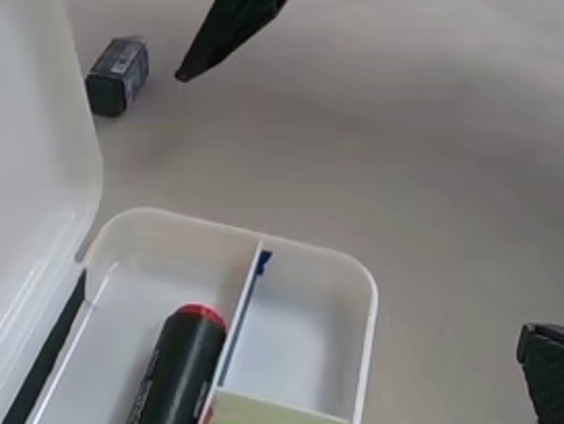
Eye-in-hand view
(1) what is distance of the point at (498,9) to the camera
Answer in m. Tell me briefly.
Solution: The point at (498,9) sits 0.432 m from the camera.
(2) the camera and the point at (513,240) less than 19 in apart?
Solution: Yes
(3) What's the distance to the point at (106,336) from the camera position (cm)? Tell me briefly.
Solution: Seen from the camera, the point at (106,336) lies at a depth of 22.8 cm.
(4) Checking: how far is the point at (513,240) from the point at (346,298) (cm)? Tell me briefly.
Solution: The distance of the point at (513,240) from the point at (346,298) is about 7.6 cm.
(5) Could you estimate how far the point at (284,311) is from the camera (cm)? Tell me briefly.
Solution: In this image, the depth of the point at (284,311) is roughly 24.7 cm.
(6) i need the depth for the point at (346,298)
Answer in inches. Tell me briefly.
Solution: The point at (346,298) lies at roughly 10.0 in from the camera.
